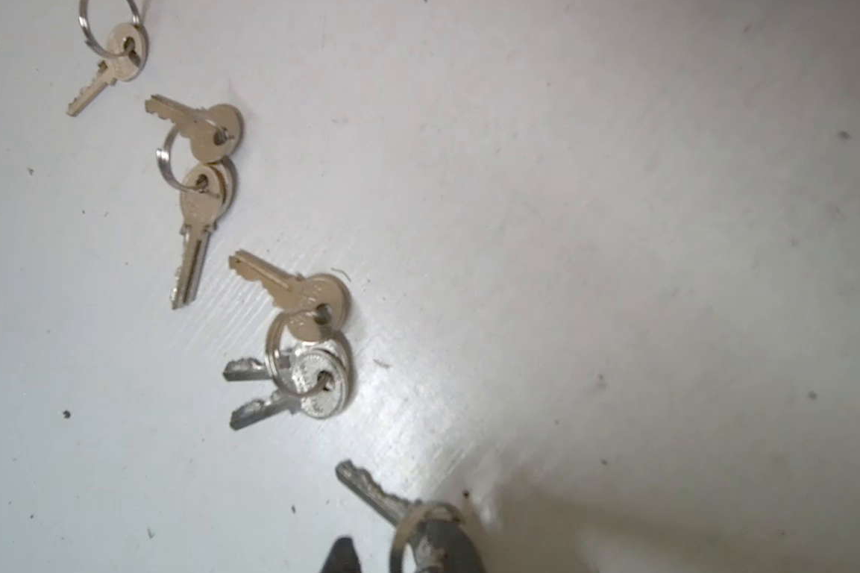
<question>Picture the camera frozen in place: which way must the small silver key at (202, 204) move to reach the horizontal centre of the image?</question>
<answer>Right.</answer>
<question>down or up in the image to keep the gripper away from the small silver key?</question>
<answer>Down.</answer>
